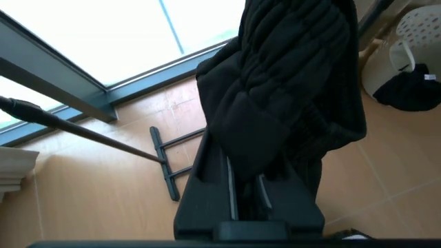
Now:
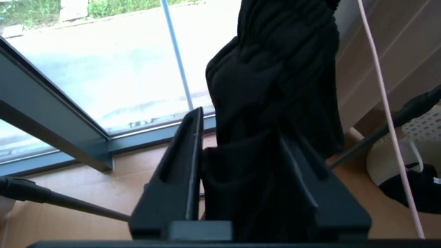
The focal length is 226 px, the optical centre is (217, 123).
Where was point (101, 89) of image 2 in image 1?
[85, 36]
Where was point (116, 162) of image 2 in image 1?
[118, 112]
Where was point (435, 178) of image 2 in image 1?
[426, 75]
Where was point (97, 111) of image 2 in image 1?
[87, 62]
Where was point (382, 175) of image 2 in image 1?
[375, 84]
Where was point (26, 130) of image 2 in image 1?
[22, 83]
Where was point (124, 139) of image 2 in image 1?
[121, 89]
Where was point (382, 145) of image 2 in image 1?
[377, 54]
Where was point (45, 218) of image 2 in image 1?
[67, 170]
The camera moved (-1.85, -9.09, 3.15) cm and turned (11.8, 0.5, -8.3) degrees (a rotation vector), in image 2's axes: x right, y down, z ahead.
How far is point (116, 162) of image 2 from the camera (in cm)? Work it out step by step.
In image 1: (118, 112)
Lens distortion: small
Without the rotation = (118, 112) rotated by (-11.8, -0.5, 8.3) degrees = (114, 144)
Disparity in y = 144 − 162 = -18 px
Pixels from centre = 144 − 123 = 21 px
Depth = (focal length × move down − pixels from centre × move ahead) ÷ disparity = (226 × (-9.09) − 21 × 3.15) ÷ (-18) = (-2054.34 − 66.15) ÷ (-18) = -2120.49 ÷ (-18) = 117.8 cm
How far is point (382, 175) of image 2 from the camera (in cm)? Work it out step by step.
In image 1: (375, 84)
Lens distortion: small
Without the rotation = (375, 84) rotated by (-11.8, -0.5, 8.3) degrees = (372, 154)
Disparity in y = 154 − 175 = -21 px
Pixels from centre = 154 − 123 = 31 px
Depth = (focal length × move down − pixels from centre × move ahead) ÷ disparity = (226 × (-9.09) − 31 × 3.15) ÷ (-21) = (-2054.34 − 97.65) ÷ (-21) = -2151.99 ÷ (-21) = 102.5 cm
